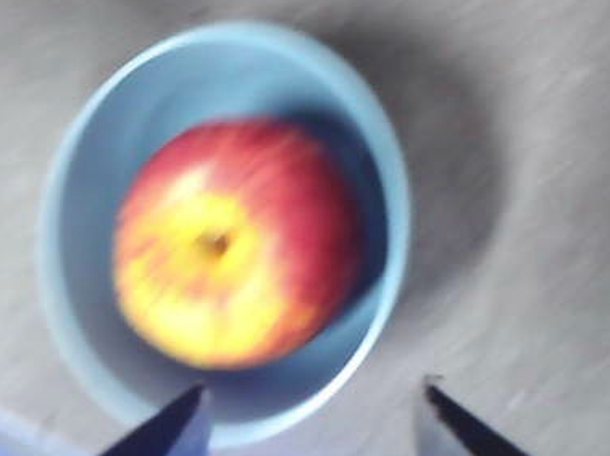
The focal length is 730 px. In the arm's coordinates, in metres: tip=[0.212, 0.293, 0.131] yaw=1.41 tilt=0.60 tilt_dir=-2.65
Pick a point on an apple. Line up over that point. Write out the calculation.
Apple: pixel (238, 260)
Where the gripper would land: (317, 402)
Gap right in the picture ~ -0.044 m
Gap up in the picture ~ 0.031 m
Picture right, in the arm's axes = (cos(yaw), sin(yaw)) = (cos(1.41), sin(1.41)) = (0.160, 0.987)
Picture up, in the arm's axes = (-sin(yaw), cos(yaw)) = (-0.987, 0.160)
Move = gap right * picture right + gap up * picture up = -0.044 * (0.160, 0.987) + 0.031 * (-0.987, 0.160) = (-0.038, -0.038) m
New position = tip + move = (0.212, 0.293) + (-0.038, -0.038) = (0.174, 0.255) m
Length of the move = sqrt((-0.038)**2 + (-0.038)**2) = 0.054 m
Lined up before moving (within 0.02 m)? 0.054 >= 0.02, so no
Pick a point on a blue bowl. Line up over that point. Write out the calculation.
Blue bowl: pixel (228, 70)
Where the gripper would land: (317, 402)
Gap right in the picture ~ -0.058 m
Gap up in the picture ~ 0.093 m
Picture right, in the arm's axes = (cos(yaw), sin(yaw)) = (cos(1.41), sin(1.41)) = (0.160, 0.987)
Picture up, in the arm's axes = (-sin(yaw), cos(yaw)) = (-0.987, 0.160)
Move = gap right * picture right + gap up * picture up = -0.058 * (0.160, 0.987) + 0.093 * (-0.987, 0.160) = (-0.101, -0.042) m
New position = tip + move = (0.212, 0.293) + (-0.101, -0.042) = (0.111, 0.251) m
Length of the move = sqrt((-0.101)**2 + (-0.042)**2) = 0.109 m
Lined up before moving (within 0.02 m)? 0.109 >= 0.02, so no
